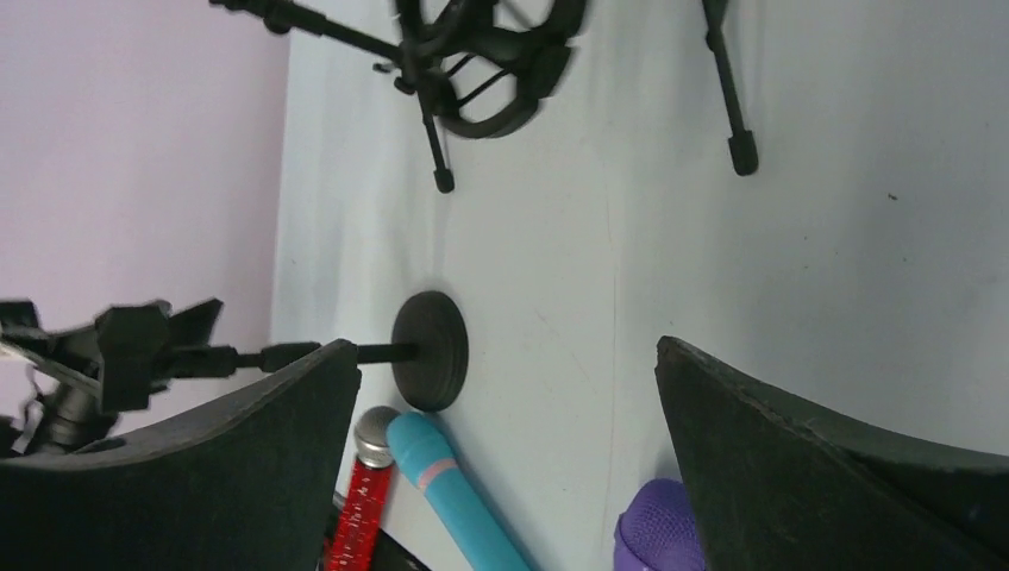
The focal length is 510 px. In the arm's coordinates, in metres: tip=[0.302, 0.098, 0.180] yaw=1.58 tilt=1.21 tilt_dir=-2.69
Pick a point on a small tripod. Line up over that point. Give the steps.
Small tripod: at (531, 54)
Going straight down, the gripper lands at: (758, 346)
Error right in the image ≈ 0.012 m, after correcting for the viewing angle (in raw pixels, the point is left of the landing spot)
Error up in the image ≈ 0.085 m
Image right, in the arm's axes = (cos(yaw), sin(yaw)) = (cos(1.58), sin(1.58)) = (-0.009, 1.000)
Image up, in the arm's axes = (-sin(yaw), cos(yaw)) = (-1.000, -0.009)
Move = error right × image right + error up × image up = 0.012 × (-0.009, 1.000) + 0.085 × (-1.000, -0.009) = (-0.085, 0.011) m
Goal = tip + move = (0.302, 0.098) + (-0.085, 0.011) = (0.217, 0.109) m
Distance to move = √((-0.085)² + 0.011²) = 0.086 m
Already lined up (within 0.02 m)? 0.086 ≥ 0.02, so no
